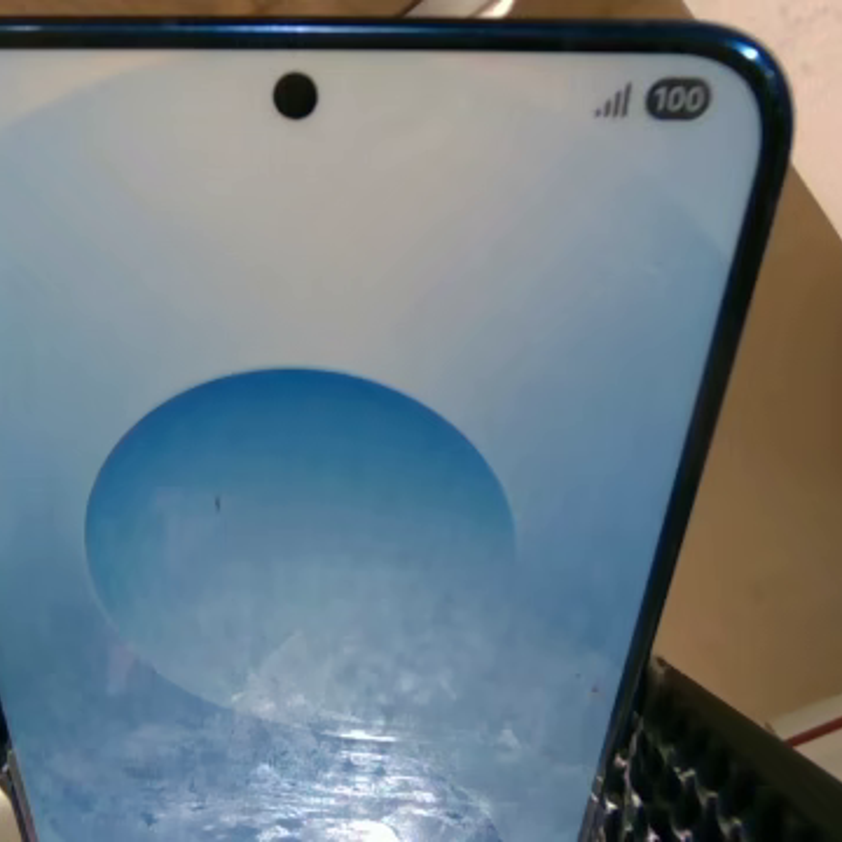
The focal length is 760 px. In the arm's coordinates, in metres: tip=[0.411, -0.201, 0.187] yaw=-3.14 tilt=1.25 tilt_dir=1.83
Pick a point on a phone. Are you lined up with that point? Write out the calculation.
Phone: pixel (309, 270)
Going straight down, the gripper lands at: (305, 691)
Offset right in the image ≈ 0.029 m
Offset up in the image ≈ 0.026 m
Image right, in the arm's axes = (cos(yaw), sin(yaw)) = (cos(-3.14), sin(-3.14)) = (-1.000, -0.002)
Image up, in the arm's axes = (-sin(yaw), cos(yaw)) = (0.002, -1.000)
Move = offset right · image right + offset up · image up = 0.029 · (-1.000, -0.002) + 0.026 · (0.002, -1.000) = (-0.029, -0.026) m
New position = tip + move = (0.411, -0.201) + (-0.029, -0.026) = (0.382, -0.227) m
Distance to move = √((-0.029)² + (-0.026)²) = 0.039 m
Lined up (within 0.02 m)? 0.039 ≥ 0.02, so no
